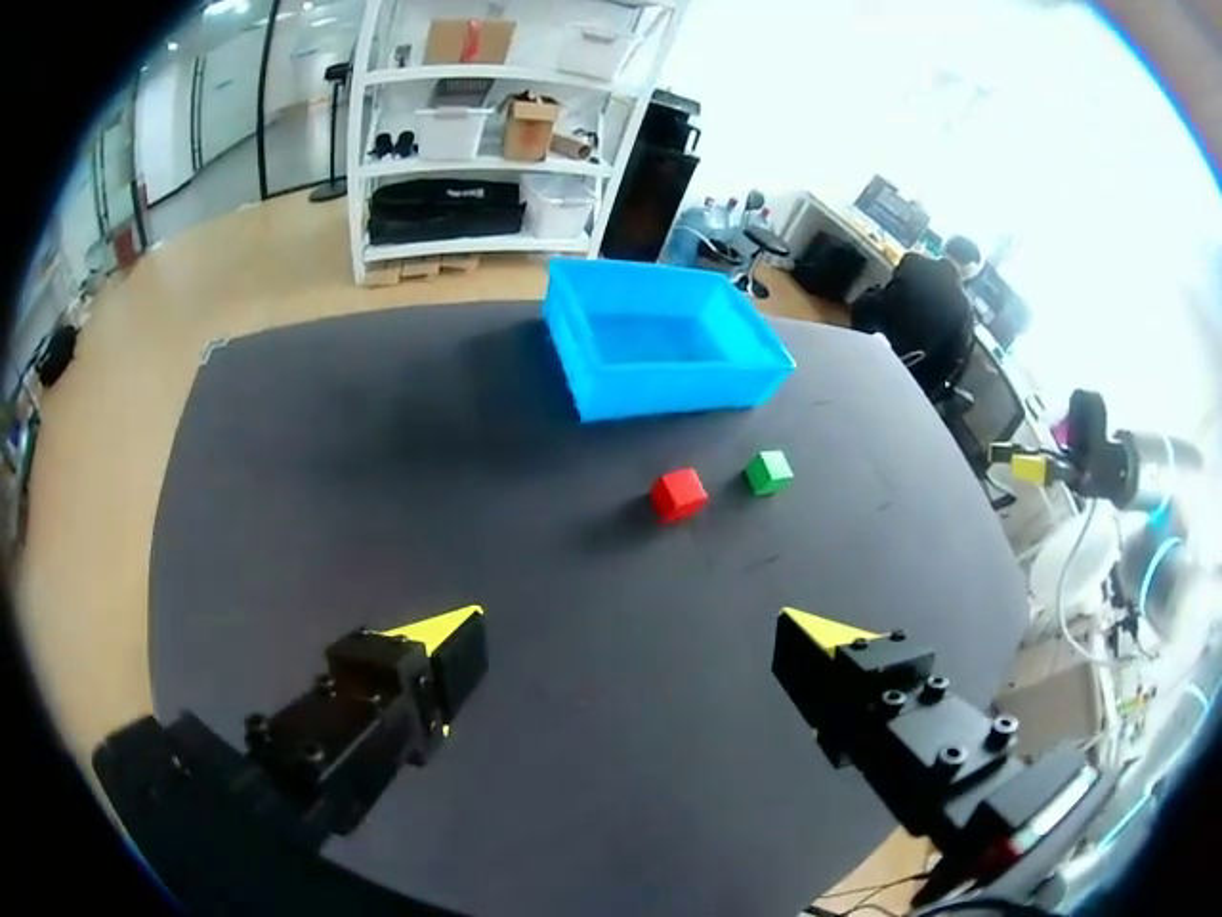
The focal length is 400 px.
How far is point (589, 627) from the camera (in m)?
0.257
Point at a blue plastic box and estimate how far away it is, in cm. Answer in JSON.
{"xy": [655, 339], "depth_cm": 44.4}
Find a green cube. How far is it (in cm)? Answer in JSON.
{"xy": [770, 472], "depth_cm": 34.8}
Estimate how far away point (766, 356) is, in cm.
41.5
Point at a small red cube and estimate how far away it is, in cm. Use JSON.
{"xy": [676, 495], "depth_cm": 30.4}
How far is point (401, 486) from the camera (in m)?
0.269
